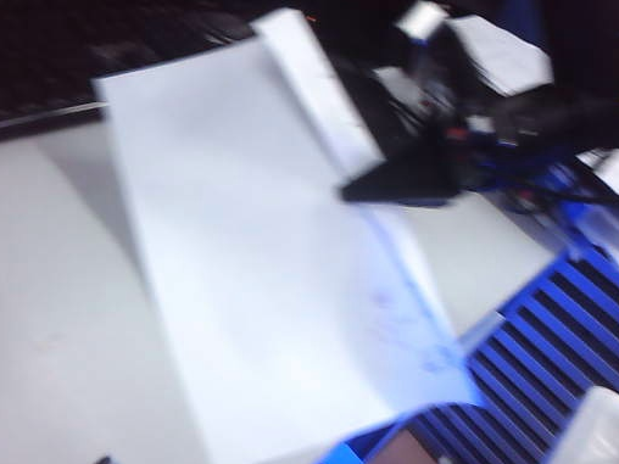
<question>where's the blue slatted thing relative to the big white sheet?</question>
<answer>It's next to the sheet's lower right corner, with the corner of the sheet overlapping it.</answer>
<question>How far back from the lens is the paper near (261, 281) in cm? Roughly is fine. Leave out the unit.</question>
<answer>38</answer>
<question>Based on this photo, what's the distance between the paper near (261, 281) and the spot at pixel (562, 49) in cm? Roughly is fine. Leave out the unit.</question>
<answer>24</answer>
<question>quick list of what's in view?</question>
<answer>white paper, pale tabletop, blue slatted bin, dark gripper, cables</answer>
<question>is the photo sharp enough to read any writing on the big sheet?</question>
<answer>No, it's too blurry to read any writing.</answer>
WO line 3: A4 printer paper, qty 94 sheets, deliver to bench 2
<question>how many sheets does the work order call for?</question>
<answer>94 sheets</answer>
<question>I want to know how far the spot at pixel (50, 300) is from the camera. Answer in cm. Roughly is fine. Leave out the unit.</question>
<answer>35</answer>
<question>In three-dimensional space, how far apart are the spot at pixel (177, 440) and the spot at pixel (50, 300) in cm? Roughly is fine. Leave out the unit.</question>
<answer>12</answer>
